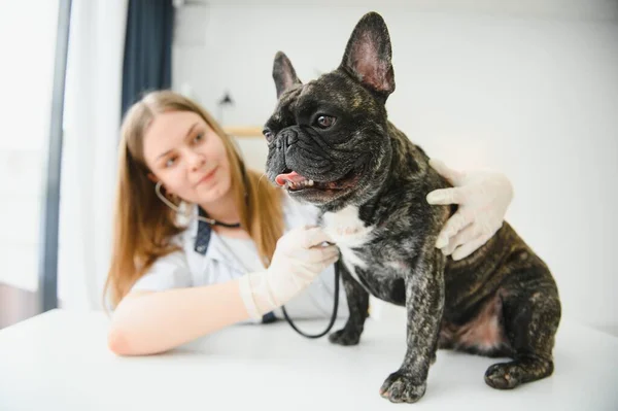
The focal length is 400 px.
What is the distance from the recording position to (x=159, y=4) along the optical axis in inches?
27.9

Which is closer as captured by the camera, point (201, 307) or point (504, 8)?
point (504, 8)

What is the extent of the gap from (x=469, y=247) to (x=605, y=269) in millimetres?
185

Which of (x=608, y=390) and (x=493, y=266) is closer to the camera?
(x=608, y=390)

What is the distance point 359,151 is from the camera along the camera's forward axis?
21.7 inches

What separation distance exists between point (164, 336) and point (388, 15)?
69cm

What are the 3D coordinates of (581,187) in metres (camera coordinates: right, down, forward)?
(0.38, -0.02, 0.56)

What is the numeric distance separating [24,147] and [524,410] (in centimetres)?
81

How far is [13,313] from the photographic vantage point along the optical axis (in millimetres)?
717

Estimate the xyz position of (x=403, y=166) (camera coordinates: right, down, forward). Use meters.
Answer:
(0.14, -0.06, 0.62)

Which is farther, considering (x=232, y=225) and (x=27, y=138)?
(x=232, y=225)

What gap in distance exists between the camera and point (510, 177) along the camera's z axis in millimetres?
608

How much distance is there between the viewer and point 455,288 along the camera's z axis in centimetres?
71

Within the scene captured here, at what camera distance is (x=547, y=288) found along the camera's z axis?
0.68m

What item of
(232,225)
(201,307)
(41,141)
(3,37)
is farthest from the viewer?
(232,225)

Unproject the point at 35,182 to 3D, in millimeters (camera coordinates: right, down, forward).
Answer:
(-459, -38, 675)

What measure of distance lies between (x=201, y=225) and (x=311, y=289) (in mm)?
354

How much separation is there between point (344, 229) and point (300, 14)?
1.11 feet

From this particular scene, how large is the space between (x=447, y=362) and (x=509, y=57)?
518 millimetres

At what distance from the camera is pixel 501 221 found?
0.70 metres

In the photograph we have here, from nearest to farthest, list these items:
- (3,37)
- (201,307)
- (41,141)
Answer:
(3,37) < (41,141) < (201,307)

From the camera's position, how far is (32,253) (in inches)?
26.9

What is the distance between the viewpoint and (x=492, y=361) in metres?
0.73
